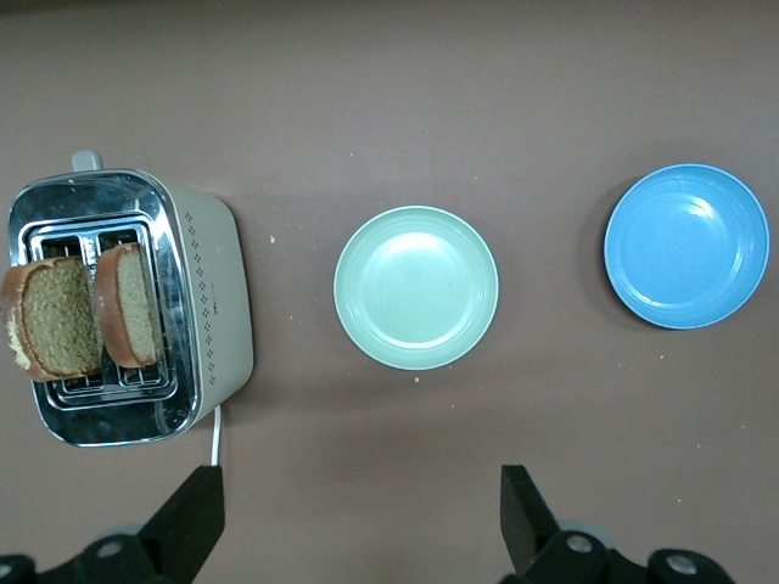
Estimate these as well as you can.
Measuring x from the photo's centre, increasing to the left, is the toaster at x=93, y=209's horizontal error negative or positive? Format: JSON
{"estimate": "positive"}
Discarding the one that sits lower in the picture, which of the toaster at x=93, y=209 or the slice at x=46, y=303 is kept? Format: JSON
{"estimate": "the toaster"}
To find the toaster at x=93, y=209 in a copy of this photo flipped top-to-bottom, should you look on the right or left? Format: JSON
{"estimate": "left"}
